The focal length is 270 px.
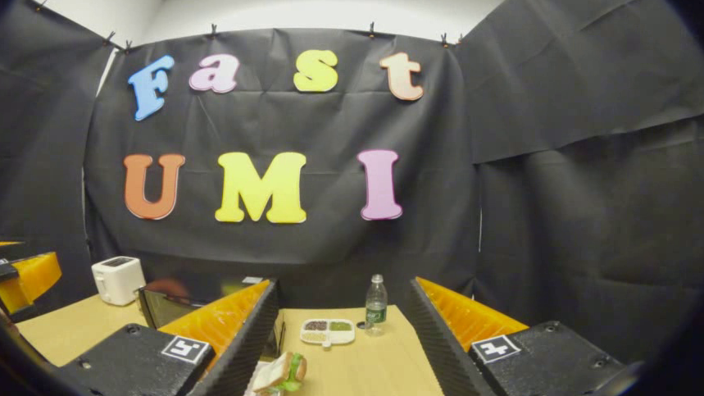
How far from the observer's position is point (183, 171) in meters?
0.896

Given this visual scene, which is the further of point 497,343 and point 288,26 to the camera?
point 288,26

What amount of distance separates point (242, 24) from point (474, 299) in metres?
1.882

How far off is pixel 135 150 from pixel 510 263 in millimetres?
1569

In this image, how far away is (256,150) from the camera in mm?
978

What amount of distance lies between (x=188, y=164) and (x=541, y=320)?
1.443 metres

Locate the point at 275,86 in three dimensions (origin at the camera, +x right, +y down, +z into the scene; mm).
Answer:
(-319, -528, 992)

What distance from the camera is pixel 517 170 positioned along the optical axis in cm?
79.2

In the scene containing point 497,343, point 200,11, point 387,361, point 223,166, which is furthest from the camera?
point 200,11

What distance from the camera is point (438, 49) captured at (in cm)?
108.1

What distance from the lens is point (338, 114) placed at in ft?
3.374

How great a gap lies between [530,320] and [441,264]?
47.8 centimetres

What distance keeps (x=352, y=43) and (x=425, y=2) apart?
2.949 ft

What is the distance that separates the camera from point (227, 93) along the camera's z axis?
954 millimetres

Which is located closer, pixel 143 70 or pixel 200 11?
pixel 143 70

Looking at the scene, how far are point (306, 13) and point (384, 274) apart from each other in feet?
5.149

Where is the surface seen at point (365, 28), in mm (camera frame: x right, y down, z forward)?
(81, -953, 1070)

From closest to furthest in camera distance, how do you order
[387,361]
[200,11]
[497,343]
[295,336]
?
[497,343] < [387,361] < [295,336] < [200,11]

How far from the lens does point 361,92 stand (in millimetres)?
1029

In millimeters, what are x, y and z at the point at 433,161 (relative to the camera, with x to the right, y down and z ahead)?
(341, -169, 1053)

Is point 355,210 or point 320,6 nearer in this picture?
point 355,210

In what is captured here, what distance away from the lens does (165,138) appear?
87.2 cm

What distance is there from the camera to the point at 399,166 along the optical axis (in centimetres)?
102.6
